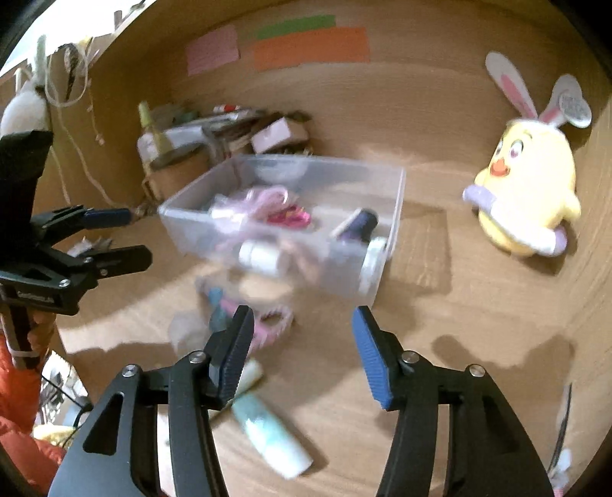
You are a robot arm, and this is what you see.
Is the spot at pixel x=254, y=215 nearer to the camera than the spot at pixel x=240, y=401, or the other way round?
Answer: spot at pixel x=240, y=401
Camera-wise, the spot at pixel x=448, y=114 or the spot at pixel x=282, y=416, which is closer?
Answer: spot at pixel x=282, y=416
Say which is more distant from the camera: the spot at pixel x=392, y=329 or the spot at pixel x=423, y=229.
Answer: spot at pixel x=423, y=229
Looking at this photo, what's the depth of the spot at pixel x=429, y=195 in centimeters? Digits only.
Answer: 34.3
What's the spatial distance between the spot at pixel x=392, y=329 and the spot at pixel x=423, y=229 in centimeters? Digits only.
Answer: 16.0
